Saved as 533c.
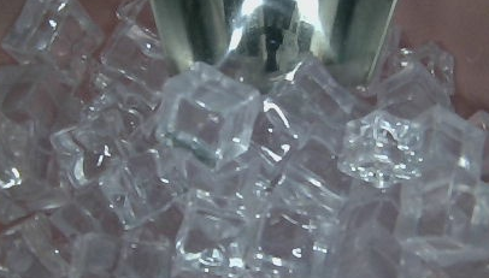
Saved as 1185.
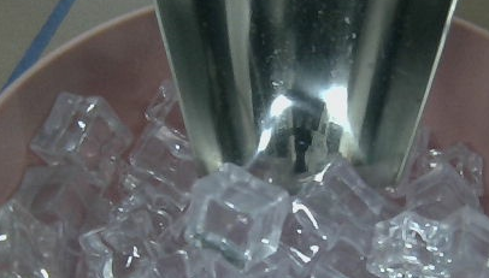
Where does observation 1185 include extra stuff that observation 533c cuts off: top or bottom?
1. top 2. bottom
1. top
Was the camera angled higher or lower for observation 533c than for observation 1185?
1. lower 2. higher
1. lower
